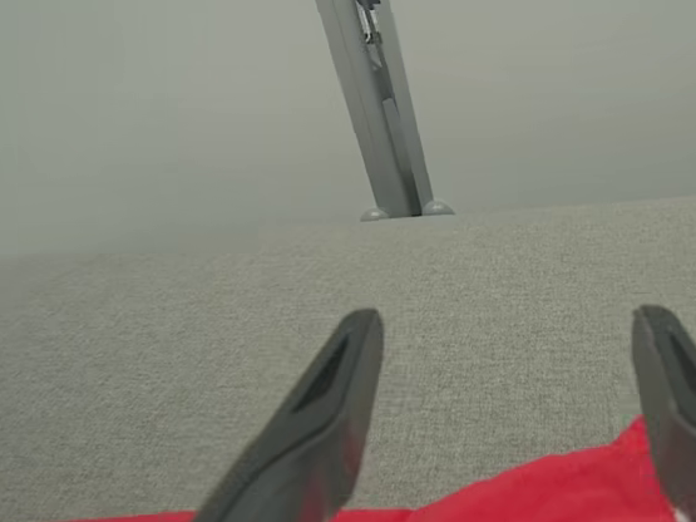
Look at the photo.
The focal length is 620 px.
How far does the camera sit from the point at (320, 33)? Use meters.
0.670 meters.
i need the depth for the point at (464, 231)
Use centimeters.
38.7 centimeters.
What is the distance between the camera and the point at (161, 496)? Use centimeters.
25.3 centimeters.
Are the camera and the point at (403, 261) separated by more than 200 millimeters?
Yep.
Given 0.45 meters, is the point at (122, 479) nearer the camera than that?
Yep.
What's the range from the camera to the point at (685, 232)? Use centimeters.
31.6 centimeters.
